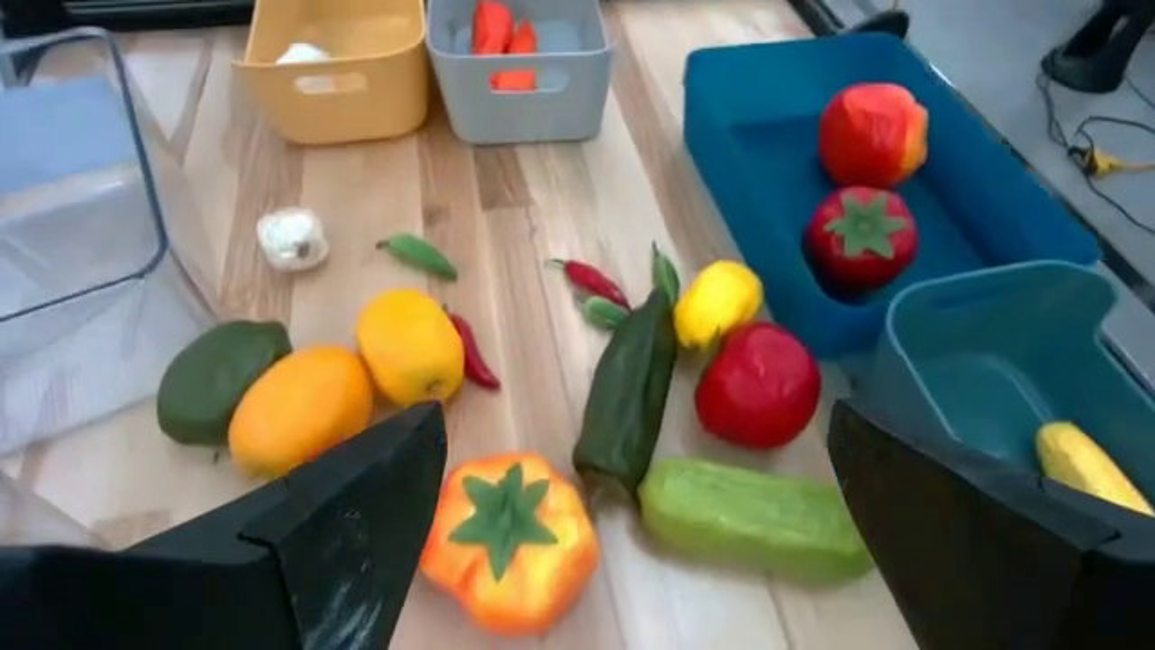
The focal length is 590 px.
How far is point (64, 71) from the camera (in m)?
0.381
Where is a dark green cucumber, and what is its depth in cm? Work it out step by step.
Position in the image: (616, 445)
Opposite edges: (592, 379), (665, 398)
Apparent span = √((665 − 592)² + (398 − 379)²) = 75 px
Physical span ≈ 4.2 cm
Distance from the camera = focal length × physical span ÷ apparent span = 590 × 4.2 ÷ 75 = 33.0 cm
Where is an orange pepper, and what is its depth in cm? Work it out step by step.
Position in the image: (511, 544)
Opposite edges: (458, 598), (564, 479)
Apparent span = √((564 − 458)² + (598 − 479)²) = 159 px
Physical span ≈ 6.5 cm
Distance from the camera = focal length × physical span ÷ apparent span = 590 × 6.5 ÷ 159 = 24.1 cm
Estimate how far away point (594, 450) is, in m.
0.304
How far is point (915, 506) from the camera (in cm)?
8.3
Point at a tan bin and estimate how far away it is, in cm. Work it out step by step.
Position in the image: (351, 98)
Opposite edges: (240, 72), (428, 72)
Apparent span = 428 − 240 = 188 px
Physical span ≈ 12.9 cm
Distance from the camera = focal length × physical span ÷ apparent span = 590 × 12.9 ÷ 188 = 40.5 cm
